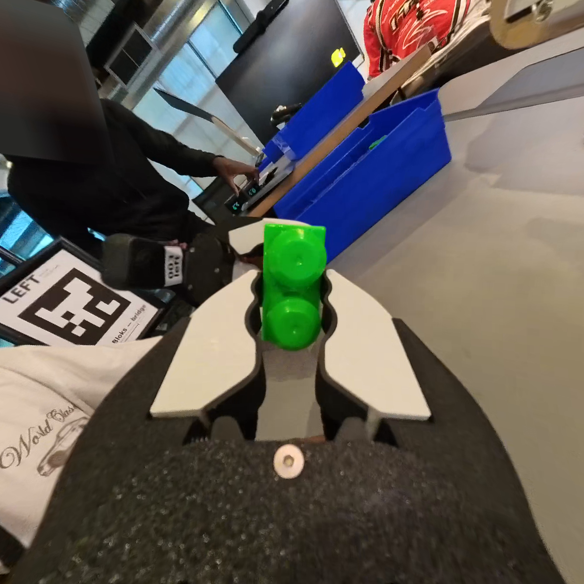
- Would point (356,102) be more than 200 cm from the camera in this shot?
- no
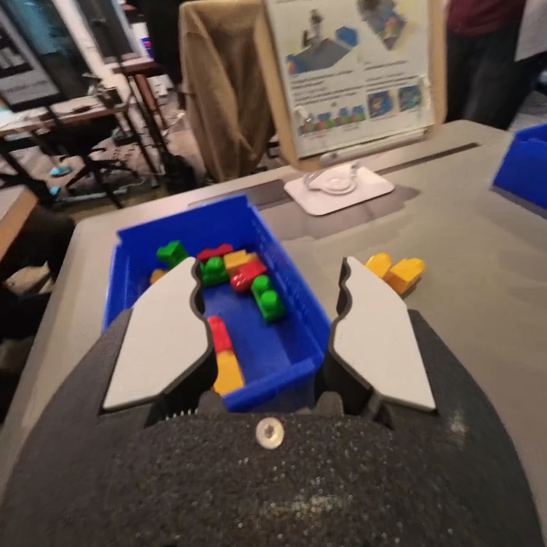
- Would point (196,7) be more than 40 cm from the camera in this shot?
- yes
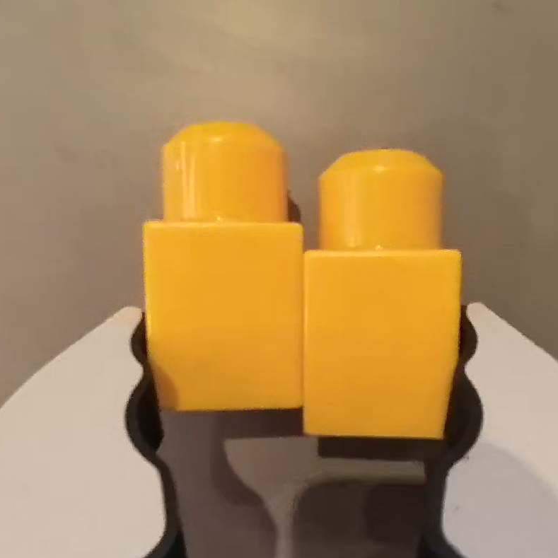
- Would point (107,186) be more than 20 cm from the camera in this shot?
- no
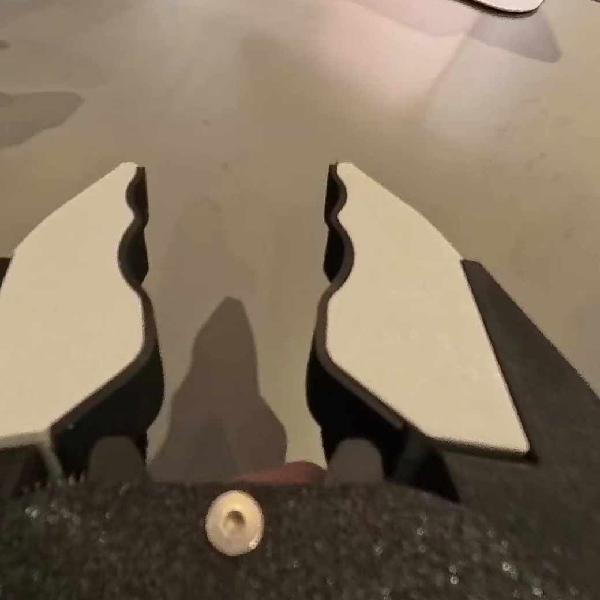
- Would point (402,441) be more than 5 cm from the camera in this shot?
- yes
